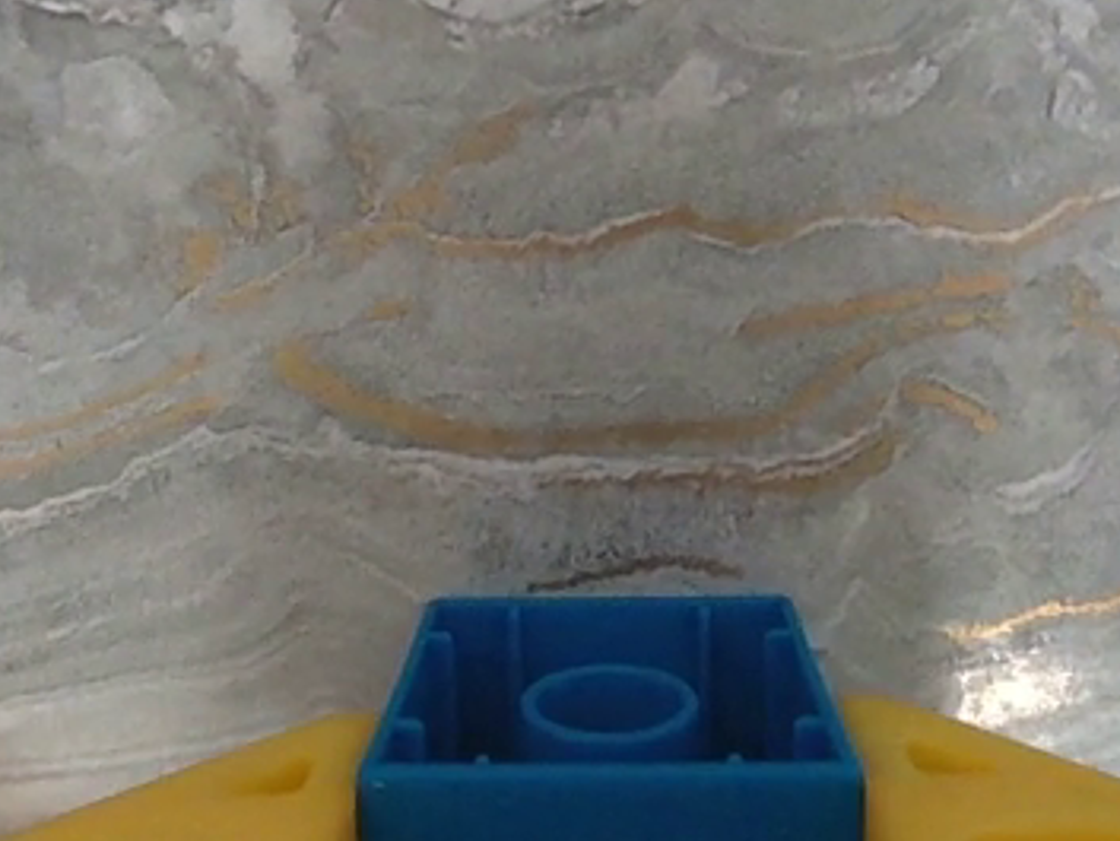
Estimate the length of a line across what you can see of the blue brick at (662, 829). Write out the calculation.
Real span ≈ 3.0 cm
Endpoints: (360, 829), (861, 829)
Span in pixels = 861 - 360 = 501 px
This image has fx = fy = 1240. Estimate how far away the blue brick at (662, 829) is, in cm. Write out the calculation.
Depth = focal length × real span / span in pixels = 1240 × 3.0 / 501 = 7.4 cm
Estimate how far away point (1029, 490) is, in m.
0.106
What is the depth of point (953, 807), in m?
0.073
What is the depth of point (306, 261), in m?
0.105
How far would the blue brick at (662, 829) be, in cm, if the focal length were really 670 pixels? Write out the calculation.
Depth = focal length × real span / span in pixels = 670 × 3.0 / 501 = 4.0 cm
